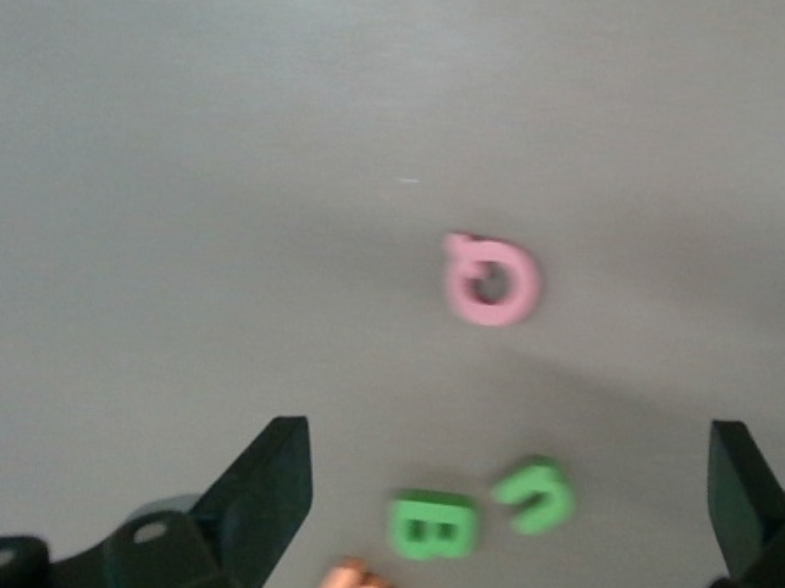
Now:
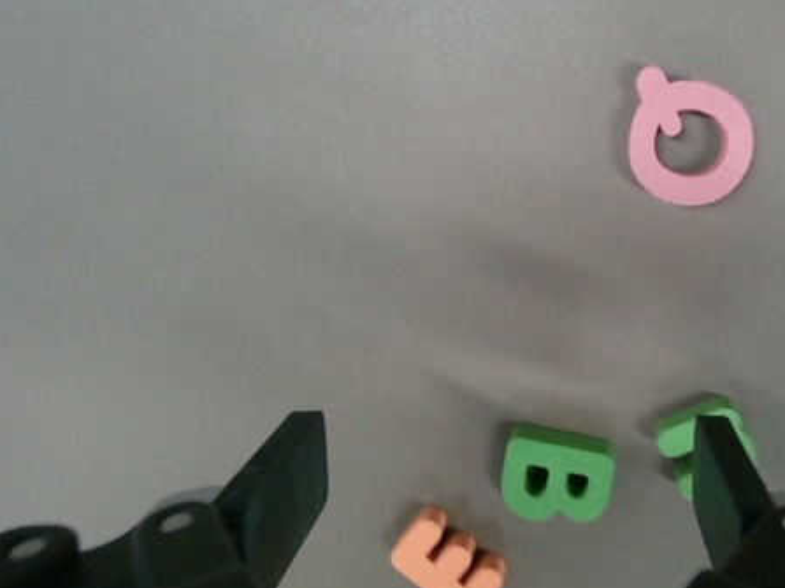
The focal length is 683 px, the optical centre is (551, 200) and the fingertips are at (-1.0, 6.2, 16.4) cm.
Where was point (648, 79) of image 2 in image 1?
[457, 243]
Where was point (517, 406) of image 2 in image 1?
[395, 475]
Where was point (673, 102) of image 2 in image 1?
[476, 258]
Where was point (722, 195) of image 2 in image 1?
[517, 319]
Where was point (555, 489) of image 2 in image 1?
[432, 536]
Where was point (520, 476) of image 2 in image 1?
[405, 529]
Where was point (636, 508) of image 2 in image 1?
[493, 546]
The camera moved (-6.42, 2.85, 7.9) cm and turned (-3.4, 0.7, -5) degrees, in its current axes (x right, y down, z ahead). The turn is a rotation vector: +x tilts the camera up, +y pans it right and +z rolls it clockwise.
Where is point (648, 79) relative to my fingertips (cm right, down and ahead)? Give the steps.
Same point in image 1: (457, 243)
Lens distortion: small
Corrected for the turn = (457, 243) rotated by (3.4, -0.7, 5) degrees = (447, 194)
Shift in x = 447 - 648 = -201 px
Pixels from centre = 447 - 551 = -104 px
Depth = (focal length * move right - pixels from centre * move ahead) / shift = (683 * (-6.42) - (-104) * 7.9) / (-201) = (-4384.86 - (-821.6)) / (-201) = -3563.26 / (-201) = 17.7 cm
Right of the camera = (x - centre x) * depth / focal length = (648 - 551) * 17.7 / 683 = 2.5 cm
Down from the camera = (y - centre y) * depth / focal length = (79 - 200) * 17.7 / 683 = -3.1 cm
From the fingertips = (right, down, depth) - fingertips = (2.5, -3.1, 17.7) - (-1.0, 6.2, 16.4) = (3.5, -9.3, 1.3) cm
Between the fingers? no
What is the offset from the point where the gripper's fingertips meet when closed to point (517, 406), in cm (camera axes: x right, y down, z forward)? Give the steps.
Same point in image 1: (395, 475)
Lens distortion: small
Corrected for the turn = (395, 475) rotated by (3.4, -0.7, 5) degrees = (368, 415)
Shift in x = 368 - 517 = -149 px
Pixels from centre = 368 - 551 = -183 px
Depth = (focal length * move right - pixels from centre * move ahead) / shift = (683 * (-6.42) - (-183) * 7.9) / (-149) = (-4384.86 - (-1445.7)) / (-149) = -2939.16 / (-149) = 19.7 cm
Right of the camera = (x - centre x) * depth / focal length = (517 - 551) * 19.7 / 683 = -1.0 cm
Down from the camera = (y - centre y) * depth / focal length = (406 - 200) * 19.7 / 683 = 5.9 cm
From the fingertips = (right, down, depth) - fingertips = (-1.0, 5.9, 19.7) - (-1.0, 6.2, 16.4) = (0.0, -0.3, 3.3) cm
Between the fingers? no
